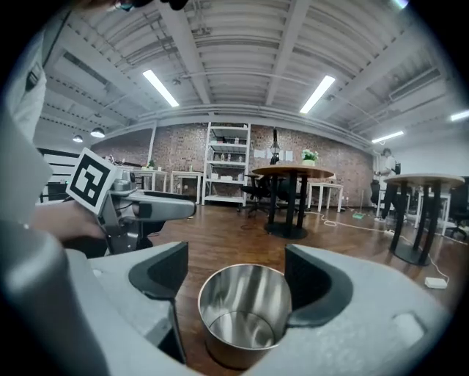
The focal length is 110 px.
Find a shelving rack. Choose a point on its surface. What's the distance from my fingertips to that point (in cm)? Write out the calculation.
Where the fingertips would meet: at (229, 241), depth: about 10.7 cm
Shelving rack: at (227, 132), depth: about 259.8 cm
Forward = object depth - fingertip depth = 259.8 - 10.7 = 249.1 cm
Right of the fingertips: about -20.3 cm
Down from the fingertips: about -146.8 cm
Distance = sqrt(forward^2 + right^2 + down^2) = sqrt(249.1^2 + (-20.3)^2 + (-146.8)^2) = 289.9 cm
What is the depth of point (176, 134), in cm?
305.3
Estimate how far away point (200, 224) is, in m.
1.35
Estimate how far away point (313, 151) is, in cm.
297.7
